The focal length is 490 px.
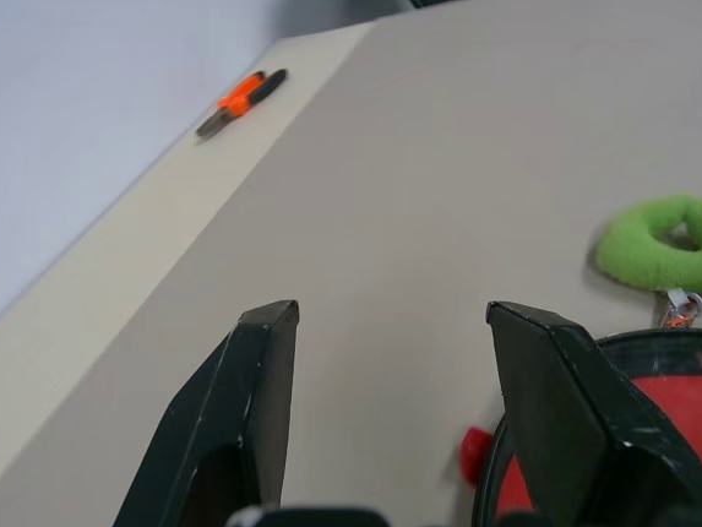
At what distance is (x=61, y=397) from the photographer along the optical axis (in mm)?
383

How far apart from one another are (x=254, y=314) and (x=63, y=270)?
0.553 meters

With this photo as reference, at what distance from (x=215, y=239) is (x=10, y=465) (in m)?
0.237

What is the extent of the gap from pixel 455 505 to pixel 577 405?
161 mm

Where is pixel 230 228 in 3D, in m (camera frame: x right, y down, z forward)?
(-0.111, -0.033, 0.451)

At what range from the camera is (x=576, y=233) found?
29.0 cm

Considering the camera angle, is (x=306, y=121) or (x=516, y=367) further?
(x=306, y=121)

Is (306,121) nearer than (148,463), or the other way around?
(148,463)

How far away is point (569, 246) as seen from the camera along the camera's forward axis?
0.936 feet

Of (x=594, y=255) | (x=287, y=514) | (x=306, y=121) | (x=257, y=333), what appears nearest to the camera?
(x=287, y=514)

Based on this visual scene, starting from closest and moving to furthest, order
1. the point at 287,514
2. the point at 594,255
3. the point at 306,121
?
1. the point at 287,514
2. the point at 594,255
3. the point at 306,121

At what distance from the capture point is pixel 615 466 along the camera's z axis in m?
0.060

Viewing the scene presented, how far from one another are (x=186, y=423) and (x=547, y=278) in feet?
0.828

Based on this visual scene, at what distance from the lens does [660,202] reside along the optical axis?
10.02 inches

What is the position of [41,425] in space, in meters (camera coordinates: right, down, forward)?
(-0.243, 0.127, 0.371)

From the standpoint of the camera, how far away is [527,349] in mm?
83

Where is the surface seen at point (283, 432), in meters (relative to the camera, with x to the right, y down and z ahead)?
(-0.011, 0.029, 0.081)

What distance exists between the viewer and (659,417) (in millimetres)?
62

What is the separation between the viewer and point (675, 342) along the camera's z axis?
20.2cm

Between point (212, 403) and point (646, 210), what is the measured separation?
266 millimetres

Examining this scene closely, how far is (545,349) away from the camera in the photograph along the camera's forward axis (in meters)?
0.076

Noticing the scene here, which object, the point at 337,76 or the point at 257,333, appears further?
the point at 337,76
